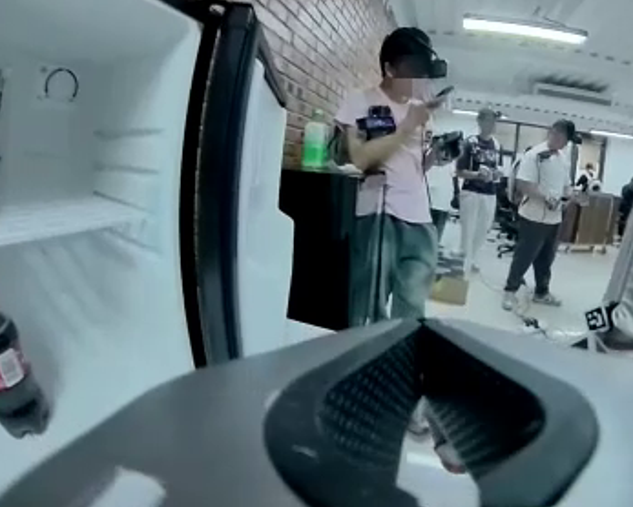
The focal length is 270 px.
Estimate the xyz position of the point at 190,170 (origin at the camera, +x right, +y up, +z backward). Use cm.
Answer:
(-12.9, 7.7, -27.6)

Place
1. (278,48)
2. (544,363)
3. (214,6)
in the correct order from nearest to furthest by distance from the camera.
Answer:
1. (544,363)
2. (214,6)
3. (278,48)

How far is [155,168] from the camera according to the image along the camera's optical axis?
275 mm

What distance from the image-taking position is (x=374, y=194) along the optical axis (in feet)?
3.419

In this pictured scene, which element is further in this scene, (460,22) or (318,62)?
(460,22)

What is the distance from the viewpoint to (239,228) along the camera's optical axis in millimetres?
319

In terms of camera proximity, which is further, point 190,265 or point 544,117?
point 544,117

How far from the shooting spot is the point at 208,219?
0.286 metres

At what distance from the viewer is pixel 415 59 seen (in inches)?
31.41

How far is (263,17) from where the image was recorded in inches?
28.67

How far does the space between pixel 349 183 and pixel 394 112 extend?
1.586ft

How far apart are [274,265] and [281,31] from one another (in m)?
0.819

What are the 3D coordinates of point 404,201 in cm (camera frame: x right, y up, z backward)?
(34.0, 20.1, -104.5)

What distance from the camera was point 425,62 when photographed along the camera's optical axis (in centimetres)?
78.7

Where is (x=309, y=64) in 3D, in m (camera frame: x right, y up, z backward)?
(-0.079, 0.788, -1.032)

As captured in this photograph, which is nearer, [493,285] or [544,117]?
[493,285]

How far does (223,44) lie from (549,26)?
278.4cm

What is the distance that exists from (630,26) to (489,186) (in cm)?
246.2

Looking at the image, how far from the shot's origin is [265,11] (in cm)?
72.3

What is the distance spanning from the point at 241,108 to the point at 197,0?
118mm

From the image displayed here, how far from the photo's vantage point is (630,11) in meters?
0.763

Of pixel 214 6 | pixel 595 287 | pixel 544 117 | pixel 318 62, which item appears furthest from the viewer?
pixel 544 117

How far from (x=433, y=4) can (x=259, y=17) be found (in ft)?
8.391
